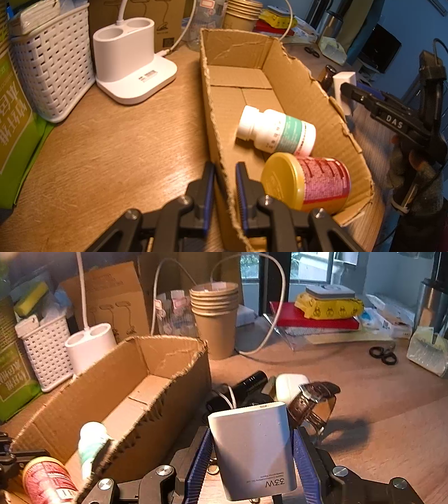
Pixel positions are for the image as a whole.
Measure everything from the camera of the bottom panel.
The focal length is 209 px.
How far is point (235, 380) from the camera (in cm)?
29.0
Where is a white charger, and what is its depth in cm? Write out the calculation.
Position in the image: (254, 447)
Endpoints: (218, 458), (291, 445)
Apparent span = sqrt((291 - 218)^2 + (458 - 445)^2) = 74 px
Real span: about 4.2 cm
Distance = focal length * real span / apparent span = 209 * 4.2 / 74 = 11.9 cm
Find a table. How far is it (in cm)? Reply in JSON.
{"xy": [390, 459], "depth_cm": 17.7}
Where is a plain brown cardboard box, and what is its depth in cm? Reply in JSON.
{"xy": [125, 371], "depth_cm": 24.7}
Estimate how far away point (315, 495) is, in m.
0.069
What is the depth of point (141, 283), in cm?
26.9
